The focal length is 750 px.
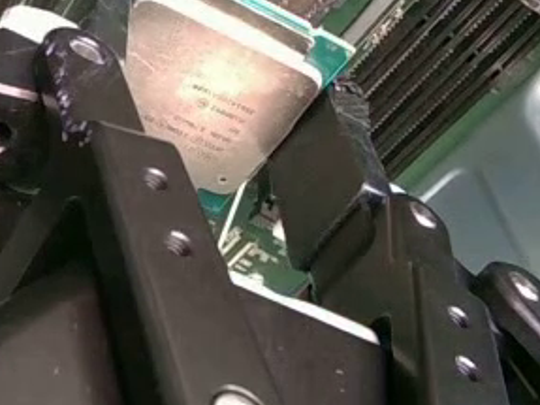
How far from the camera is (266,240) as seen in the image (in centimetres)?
27.8

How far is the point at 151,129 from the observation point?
0.151 m

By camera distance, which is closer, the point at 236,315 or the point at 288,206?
the point at 236,315

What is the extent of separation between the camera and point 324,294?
0.127 m

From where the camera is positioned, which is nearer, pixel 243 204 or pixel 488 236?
pixel 488 236

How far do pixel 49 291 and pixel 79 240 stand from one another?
0.016 meters

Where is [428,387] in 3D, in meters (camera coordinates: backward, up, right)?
(-0.088, -0.020, 0.017)

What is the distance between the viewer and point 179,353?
2.63 inches

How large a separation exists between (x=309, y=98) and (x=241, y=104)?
0.044 ft

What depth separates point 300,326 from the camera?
0.305 feet

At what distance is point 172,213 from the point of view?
8.3cm

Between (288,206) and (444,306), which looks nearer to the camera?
(444,306)

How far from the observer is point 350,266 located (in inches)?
4.86

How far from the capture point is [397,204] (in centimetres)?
12.7

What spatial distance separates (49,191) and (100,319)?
2.6 centimetres

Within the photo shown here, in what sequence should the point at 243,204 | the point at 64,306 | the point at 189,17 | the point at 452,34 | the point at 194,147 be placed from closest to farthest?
the point at 64,306 → the point at 189,17 → the point at 194,147 → the point at 452,34 → the point at 243,204

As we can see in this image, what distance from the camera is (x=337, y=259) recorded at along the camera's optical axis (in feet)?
0.421

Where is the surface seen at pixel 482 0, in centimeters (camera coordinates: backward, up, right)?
(-21.8, 5.8, 6.1)

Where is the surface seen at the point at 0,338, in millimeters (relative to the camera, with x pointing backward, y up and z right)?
(-66, -12, -24)

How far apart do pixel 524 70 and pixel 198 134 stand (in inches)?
5.02

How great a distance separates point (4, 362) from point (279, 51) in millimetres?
93

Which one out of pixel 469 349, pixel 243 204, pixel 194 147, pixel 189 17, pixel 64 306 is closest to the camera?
pixel 64 306

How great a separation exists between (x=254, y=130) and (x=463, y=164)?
4.54 inches
